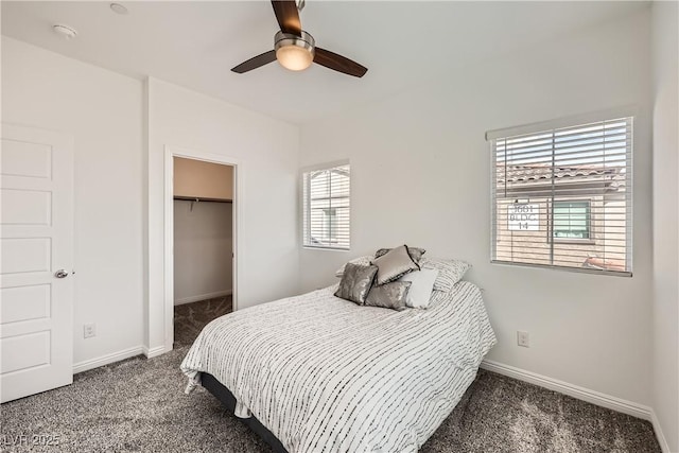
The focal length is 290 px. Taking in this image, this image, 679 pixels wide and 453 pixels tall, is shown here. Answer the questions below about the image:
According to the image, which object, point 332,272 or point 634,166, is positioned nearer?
point 634,166

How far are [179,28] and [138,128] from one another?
125cm

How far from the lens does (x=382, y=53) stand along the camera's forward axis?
2.46 metres

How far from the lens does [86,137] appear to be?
264 cm

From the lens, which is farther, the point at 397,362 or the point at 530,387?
the point at 530,387

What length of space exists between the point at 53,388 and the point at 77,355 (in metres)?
0.31

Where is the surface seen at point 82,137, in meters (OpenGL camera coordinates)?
(-2.31, 0.80, -2.62)

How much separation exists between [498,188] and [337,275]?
5.61 ft

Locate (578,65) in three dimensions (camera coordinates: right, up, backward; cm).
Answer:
(181, 122, -220)

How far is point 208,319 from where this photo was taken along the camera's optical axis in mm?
3922

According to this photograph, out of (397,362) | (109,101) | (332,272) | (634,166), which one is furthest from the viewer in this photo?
(332,272)

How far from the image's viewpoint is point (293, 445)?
131 centimetres

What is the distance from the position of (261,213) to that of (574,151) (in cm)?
331

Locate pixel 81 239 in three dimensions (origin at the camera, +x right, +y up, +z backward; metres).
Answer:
(-2.31, -0.11, -2.62)

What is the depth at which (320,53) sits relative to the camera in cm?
193

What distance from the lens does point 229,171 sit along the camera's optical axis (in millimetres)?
5180

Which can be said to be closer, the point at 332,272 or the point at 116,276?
the point at 116,276

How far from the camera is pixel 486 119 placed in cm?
262

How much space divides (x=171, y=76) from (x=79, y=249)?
6.00 ft

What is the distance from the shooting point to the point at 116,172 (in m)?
2.80

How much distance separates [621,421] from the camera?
1.93m

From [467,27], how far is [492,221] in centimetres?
155

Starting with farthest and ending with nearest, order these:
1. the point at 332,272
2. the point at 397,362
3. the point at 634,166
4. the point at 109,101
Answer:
the point at 332,272 > the point at 109,101 > the point at 634,166 > the point at 397,362
